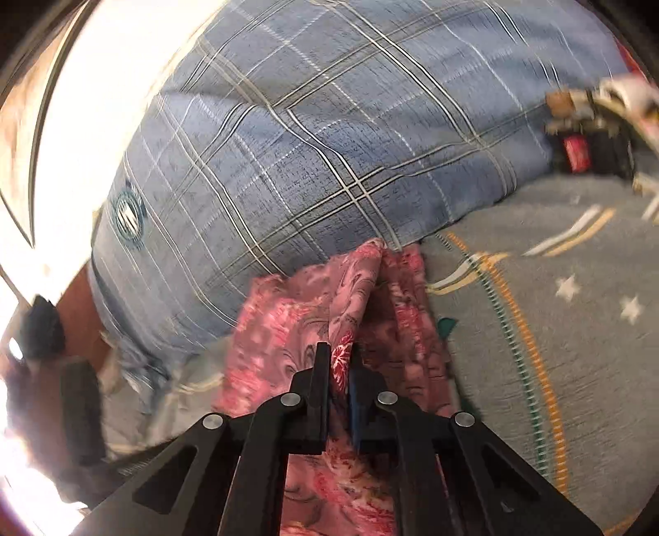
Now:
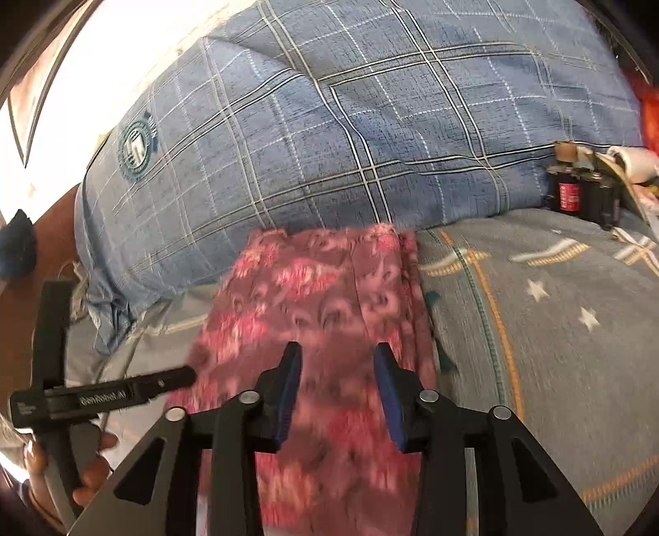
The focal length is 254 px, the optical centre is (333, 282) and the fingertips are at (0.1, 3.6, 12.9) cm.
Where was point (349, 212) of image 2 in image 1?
[347, 236]
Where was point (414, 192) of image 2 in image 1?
[410, 196]
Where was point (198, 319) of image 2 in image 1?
[218, 377]
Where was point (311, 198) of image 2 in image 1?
[305, 231]
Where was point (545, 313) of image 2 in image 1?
[582, 316]
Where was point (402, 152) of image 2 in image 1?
[383, 157]
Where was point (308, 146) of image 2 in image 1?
[285, 177]
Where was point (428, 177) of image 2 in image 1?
[420, 177]
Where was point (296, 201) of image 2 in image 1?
[290, 238]
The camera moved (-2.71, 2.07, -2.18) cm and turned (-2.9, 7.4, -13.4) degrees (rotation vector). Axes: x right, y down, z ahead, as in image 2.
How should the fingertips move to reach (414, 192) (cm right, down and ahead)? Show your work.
In image 1: (410, 196)
Lens distortion: small
Corrected for the turn = (410, 196) rotated by (2.9, -7.4, 13.4) degrees = (395, 201)
Parallax in x = 395 − 414 = -19 px
Pixels from centre = 395 − 333 = 62 px
Depth = (focal length × move right − pixels from centre × move ahead) ÷ parallax = (254 × (-2.71) − 62 × (-2.18)) ÷ (-19) = (-688.34 − (-135.16)) ÷ (-19) = -553.18 ÷ (-19) = 29.1 cm
Right of the camera ≈ 10.1 cm
Down from the camera ≈ -11.3 cm
From the fingertips = (right, down, depth) − fingertips = (10.1, -11.3, 29.1) − (0.1, 3.6, 12.9) = (10.0, -14.9, 16.2) cm
Between the fingers? no
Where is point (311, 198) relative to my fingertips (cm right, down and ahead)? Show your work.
In image 1: (305, 231)
Lens distortion: small
Corrected for the turn = (305, 231) rotated by (2.9, -7.4, 13.4) degrees = (286, 207)
Parallax in x = 286 − 311 = -25 px
Pixels from centre = 286 − 333 = -47 px
Depth = (focal length × move right − pixels from centre × move ahead) ÷ parallax = (254 × (-2.71) − (-47) × (-2.18)) ÷ (-25) = (-688.34 − 102.46) ÷ (-25) = -790.8 ÷ (-25) = 31.6 cm
Right of the camera ≈ -2.8 cm
Down from the camera ≈ -10.9 cm
From the fingertips = (right, down, depth) − fingertips = (-2.8, -10.9, 31.6) − (0.1, 3.6, 12.9) = (-2.9, -14.5, 18.7) cm
Between the fingers? no
